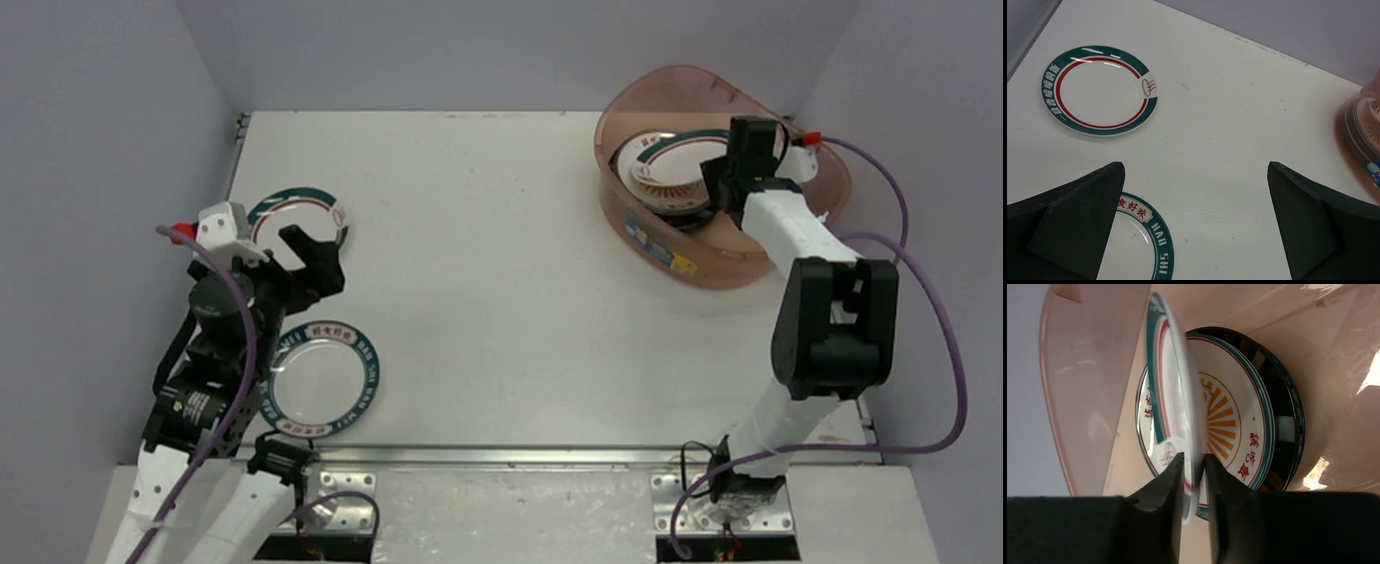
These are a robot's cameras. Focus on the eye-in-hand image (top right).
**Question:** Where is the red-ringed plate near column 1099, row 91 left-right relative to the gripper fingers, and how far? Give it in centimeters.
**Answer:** left: 19.0 cm

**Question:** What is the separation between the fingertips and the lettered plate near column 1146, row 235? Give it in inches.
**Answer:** roughly 10.7 in

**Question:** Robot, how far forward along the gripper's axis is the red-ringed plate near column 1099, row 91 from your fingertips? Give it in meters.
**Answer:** roughly 0.270 m

